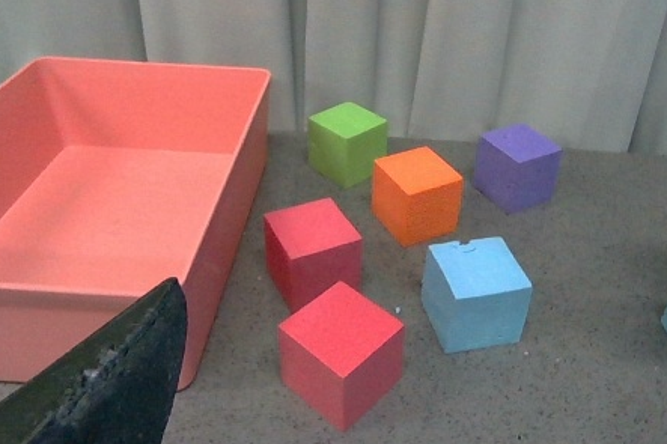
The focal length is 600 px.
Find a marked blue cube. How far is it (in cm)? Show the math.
Location: (476, 289)
Edges: (469, 240), (484, 346)
Size in the image = √((484 - 469)² + (346 - 240)²) = 107 px
Actual size ≈ 7.9 cm
Distance = focal length × actual size / size in the image = 600 × 7.9 / 107 = 44.3 cm
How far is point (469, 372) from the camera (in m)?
0.434
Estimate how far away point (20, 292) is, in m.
0.343
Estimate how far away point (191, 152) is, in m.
0.661
